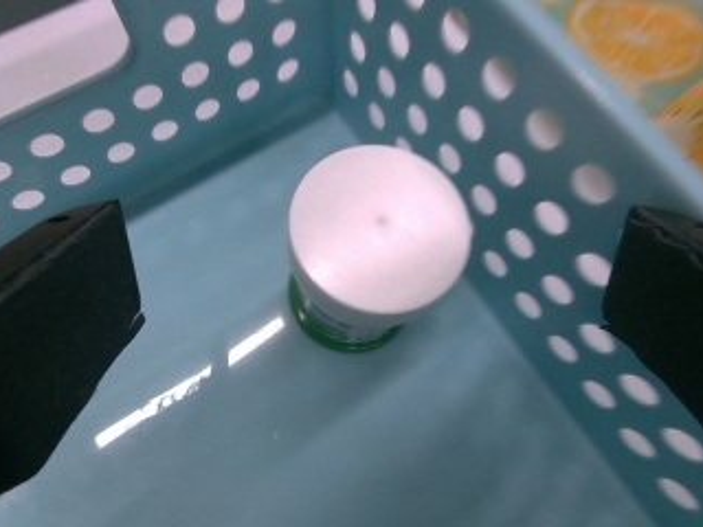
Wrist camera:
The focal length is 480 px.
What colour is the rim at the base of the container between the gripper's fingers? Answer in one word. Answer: Green
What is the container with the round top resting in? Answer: The container is resting in a plastic basket with holes in its sides.
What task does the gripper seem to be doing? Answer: It seems to be reaching into a basket to pick up a small container, or having just put it there.
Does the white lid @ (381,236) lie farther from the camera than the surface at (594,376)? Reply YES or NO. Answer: NO
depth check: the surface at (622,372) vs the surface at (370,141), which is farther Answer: The surface at (370,141) is deeper.
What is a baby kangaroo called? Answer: A joey
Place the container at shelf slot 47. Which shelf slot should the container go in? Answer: The container should go in shelf slot 47.
